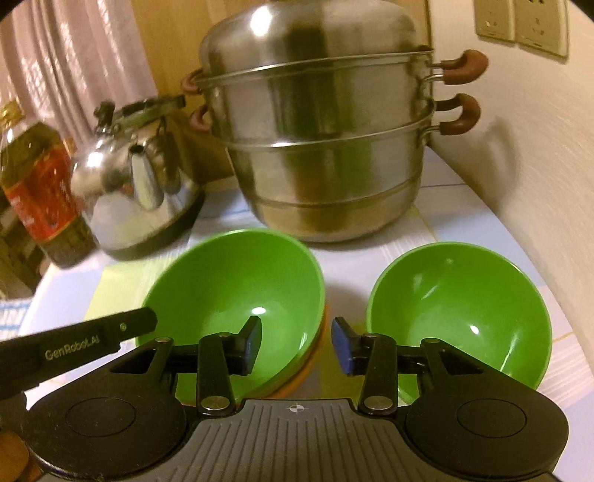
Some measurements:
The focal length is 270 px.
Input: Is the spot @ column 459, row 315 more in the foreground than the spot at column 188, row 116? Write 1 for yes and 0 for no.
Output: 1
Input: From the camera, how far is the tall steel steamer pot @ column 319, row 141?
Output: 233 mm.
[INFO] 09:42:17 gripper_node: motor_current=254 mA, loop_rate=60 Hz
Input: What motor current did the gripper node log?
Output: The logged motor current was 254 mA.
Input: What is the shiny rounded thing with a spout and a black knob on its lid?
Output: It is a metal kettle.
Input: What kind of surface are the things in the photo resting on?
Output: They are on a table covered with a pale patterned cloth in checks of several colours.
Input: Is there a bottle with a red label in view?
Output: Yes, there is.
